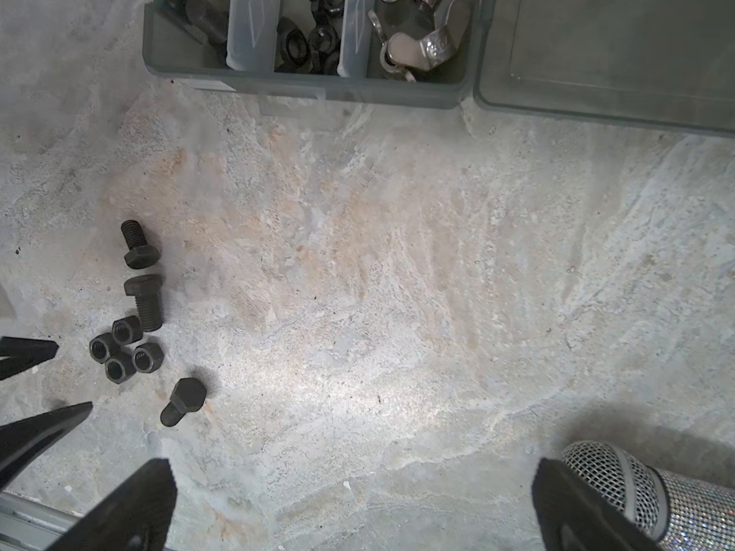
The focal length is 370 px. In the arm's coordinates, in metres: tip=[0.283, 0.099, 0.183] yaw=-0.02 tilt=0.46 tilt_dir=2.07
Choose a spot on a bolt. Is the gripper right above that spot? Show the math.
Bolt: pixel (205, 21)
Where the gripper would land: (407, 324)
Offset right in the picture ≈ -0.133 m
Offset up in the picture ≈ 0.194 m
Picture right, in the arm's axes = (cos(yaw), sin(yaw)) = (cos(-0.02), sin(-0.02)) = (1.000, -0.020)
Picture up, in the arm's axes = (-sin(yaw), cos(yaw)) = (0.020, 1.000)
Move = offset right × picture right + offset up × picture up = -0.133 × (1.000, -0.020) + 0.194 × (0.020, 1.000) = (-0.129, 0.197) m
Goal = tip + move = (0.283, 0.099) + (-0.129, 0.197) = (0.154, 0.296) m
Length of the move = √((-0.129)² + 0.197²) = 0.235 m
Lined up (within 0.02 m)? 0.235 ≥ 0.02, so no
